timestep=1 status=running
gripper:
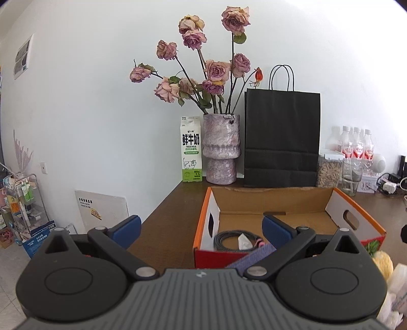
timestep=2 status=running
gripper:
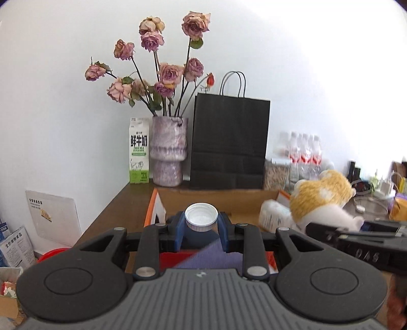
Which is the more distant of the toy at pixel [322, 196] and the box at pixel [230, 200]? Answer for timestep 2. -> The box, it's more distant.
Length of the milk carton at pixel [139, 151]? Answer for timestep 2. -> Best guess, 23.8 cm.
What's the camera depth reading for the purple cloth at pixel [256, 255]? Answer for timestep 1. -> Maybe 21.0 cm.
